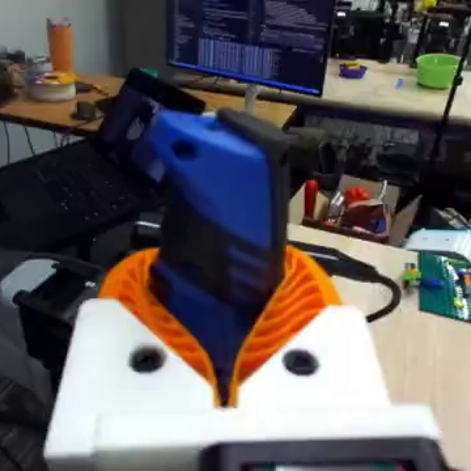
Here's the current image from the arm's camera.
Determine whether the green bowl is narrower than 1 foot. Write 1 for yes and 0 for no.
1

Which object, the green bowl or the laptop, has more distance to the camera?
The more distant is the green bowl.

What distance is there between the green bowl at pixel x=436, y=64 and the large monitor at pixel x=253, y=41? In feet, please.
The distance is about 5.0 feet.

